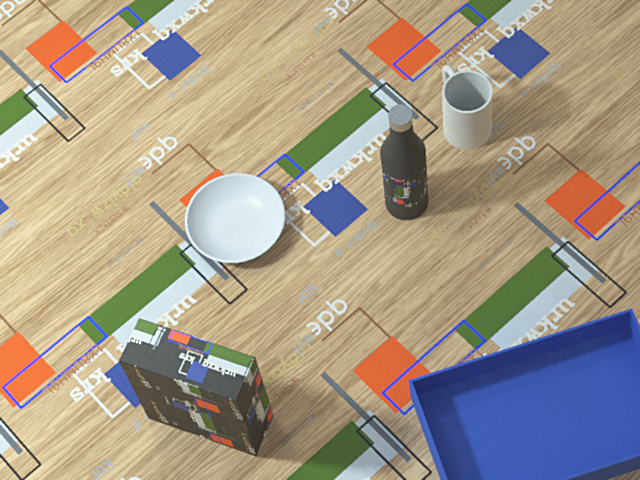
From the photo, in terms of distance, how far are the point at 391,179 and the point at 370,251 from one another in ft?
0.411

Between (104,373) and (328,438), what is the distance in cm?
31.5

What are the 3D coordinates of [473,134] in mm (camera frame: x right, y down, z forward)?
(211, -145, 2204)

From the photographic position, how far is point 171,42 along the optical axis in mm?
2364

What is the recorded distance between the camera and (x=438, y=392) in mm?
2079

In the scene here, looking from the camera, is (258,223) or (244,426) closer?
(244,426)

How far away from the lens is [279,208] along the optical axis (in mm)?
2197

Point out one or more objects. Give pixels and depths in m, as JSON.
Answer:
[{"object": "mug", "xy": [466, 98], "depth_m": 2.241}, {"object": "box", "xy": [198, 386], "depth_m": 1.898}]

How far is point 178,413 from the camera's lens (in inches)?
79.67

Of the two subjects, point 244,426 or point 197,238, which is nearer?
point 244,426

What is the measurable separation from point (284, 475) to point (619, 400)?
1.442 feet

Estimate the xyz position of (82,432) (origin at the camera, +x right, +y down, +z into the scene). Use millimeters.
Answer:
(-311, 252, 2099)

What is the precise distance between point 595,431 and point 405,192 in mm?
397

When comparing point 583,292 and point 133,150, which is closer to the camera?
point 583,292

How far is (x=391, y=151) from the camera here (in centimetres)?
205.9

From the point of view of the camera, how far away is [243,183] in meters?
2.225

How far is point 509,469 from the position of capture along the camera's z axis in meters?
2.024

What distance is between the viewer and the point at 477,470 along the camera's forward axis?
6.651ft
